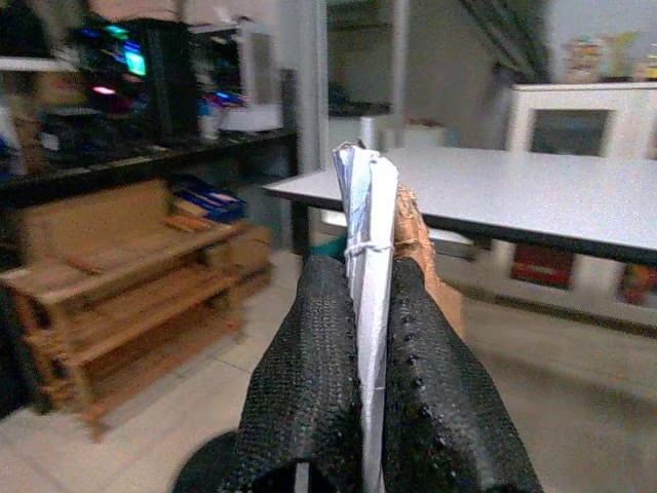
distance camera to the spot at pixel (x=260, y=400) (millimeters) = 60
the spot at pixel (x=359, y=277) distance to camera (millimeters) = 80
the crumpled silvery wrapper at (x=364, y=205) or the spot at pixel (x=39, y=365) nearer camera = crumpled silvery wrapper at (x=364, y=205)
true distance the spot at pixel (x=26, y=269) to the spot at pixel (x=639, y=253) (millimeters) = 1322
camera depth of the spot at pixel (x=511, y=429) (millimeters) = 59
